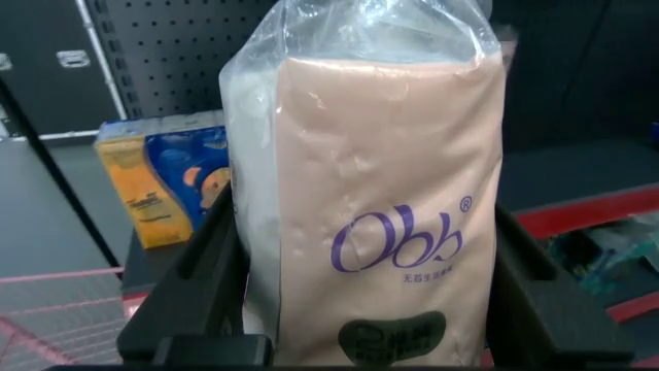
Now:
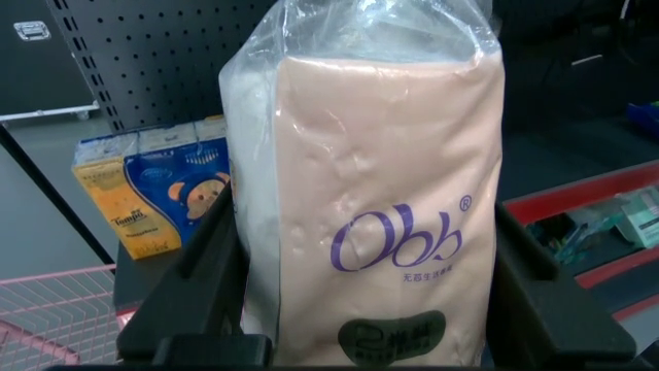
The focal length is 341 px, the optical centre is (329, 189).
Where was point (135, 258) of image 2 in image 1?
[146, 246]
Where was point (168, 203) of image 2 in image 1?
[183, 189]
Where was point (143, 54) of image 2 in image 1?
[171, 58]
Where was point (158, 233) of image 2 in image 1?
[170, 220]
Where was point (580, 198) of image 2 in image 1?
[605, 212]
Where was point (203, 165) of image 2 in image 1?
[219, 150]
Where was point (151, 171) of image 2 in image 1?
[170, 153]
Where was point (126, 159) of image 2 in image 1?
[147, 138]
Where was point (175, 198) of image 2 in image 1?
[190, 184]
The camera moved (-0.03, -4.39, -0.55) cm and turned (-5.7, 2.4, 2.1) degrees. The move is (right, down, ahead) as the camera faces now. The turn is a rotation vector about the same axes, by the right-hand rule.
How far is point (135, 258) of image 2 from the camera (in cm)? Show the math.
In image 1: (146, 246)
Lens distortion: small
Without the rotation = (146, 246) rotated by (5.7, -2.4, -2.1) degrees = (131, 219)
Shift in y = 219 − 258 = -39 px
Pixels from centre = 219 − 189 = 30 px
Depth = (focal length × move down − pixels from centre × move ahead) / shift = (341 × (-4.39) − 30 × (-0.55)) / (-39) = (-1496.99 − (-16.5)) / (-39) = -1480.49 / (-39) = 38.0 cm
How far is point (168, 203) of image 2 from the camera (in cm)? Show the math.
In image 1: (183, 189)
Lens distortion: small
Without the rotation = (183, 189) rotated by (5.7, -2.4, -2.1) degrees = (165, 160)
Shift in y = 160 − 203 = -43 px
Pixels from centre = 160 − 189 = -29 px
Depth = (focal length × move down − pixels from centre × move ahead) / shift = (341 × (-4.39) − (-29) × (-0.55)) / (-43) = (-1496.99 − 15.95) / (-43) = -1512.94 / (-43) = 35.2 cm
